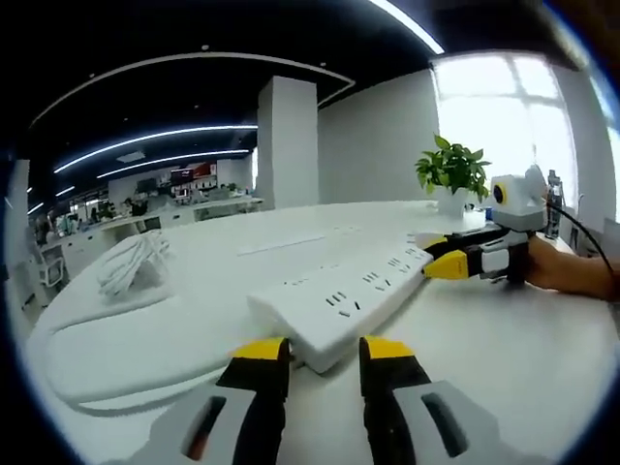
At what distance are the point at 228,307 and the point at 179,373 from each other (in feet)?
0.295

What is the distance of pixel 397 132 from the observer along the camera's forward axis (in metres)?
2.357

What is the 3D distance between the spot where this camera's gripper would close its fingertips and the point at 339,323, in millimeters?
21

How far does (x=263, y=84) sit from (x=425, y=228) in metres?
3.446

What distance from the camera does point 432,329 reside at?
0.134m

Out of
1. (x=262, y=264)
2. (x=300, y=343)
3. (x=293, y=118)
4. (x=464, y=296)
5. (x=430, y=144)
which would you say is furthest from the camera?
(x=293, y=118)

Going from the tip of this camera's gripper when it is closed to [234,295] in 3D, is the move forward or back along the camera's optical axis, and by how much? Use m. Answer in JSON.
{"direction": "forward", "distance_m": 0.074}

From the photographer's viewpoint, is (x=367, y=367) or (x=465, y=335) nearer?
(x=367, y=367)

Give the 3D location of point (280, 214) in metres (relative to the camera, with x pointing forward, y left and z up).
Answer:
(0.707, 0.139, 0.104)

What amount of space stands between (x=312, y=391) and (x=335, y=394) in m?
0.013

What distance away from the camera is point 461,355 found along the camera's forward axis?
0.336 feet

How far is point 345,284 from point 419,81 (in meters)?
3.009

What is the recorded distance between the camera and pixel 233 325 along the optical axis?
0.152 m

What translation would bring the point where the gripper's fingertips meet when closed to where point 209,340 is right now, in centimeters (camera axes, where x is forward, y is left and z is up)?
(0.6, 8.3, -2.4)

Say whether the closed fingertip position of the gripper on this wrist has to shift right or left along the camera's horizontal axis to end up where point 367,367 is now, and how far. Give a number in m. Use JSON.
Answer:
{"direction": "right", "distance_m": 0.023}

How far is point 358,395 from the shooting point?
8.9 centimetres

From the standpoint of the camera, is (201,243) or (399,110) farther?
(399,110)

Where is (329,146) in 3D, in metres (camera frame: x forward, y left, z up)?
(3.550, -0.186, 1.832)

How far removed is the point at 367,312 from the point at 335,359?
0.115 feet

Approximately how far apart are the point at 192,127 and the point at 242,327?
5.092m

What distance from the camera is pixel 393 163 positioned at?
8.348 feet

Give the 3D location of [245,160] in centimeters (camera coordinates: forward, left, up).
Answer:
(502.4, 203.5, 229.7)

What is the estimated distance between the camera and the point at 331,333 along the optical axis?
0.336ft

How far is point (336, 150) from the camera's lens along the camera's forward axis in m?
3.433

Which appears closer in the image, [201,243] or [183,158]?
[201,243]

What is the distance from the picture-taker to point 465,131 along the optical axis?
1595 millimetres

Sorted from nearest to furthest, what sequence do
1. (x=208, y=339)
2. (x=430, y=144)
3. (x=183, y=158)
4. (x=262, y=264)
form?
1. (x=208, y=339)
2. (x=262, y=264)
3. (x=430, y=144)
4. (x=183, y=158)
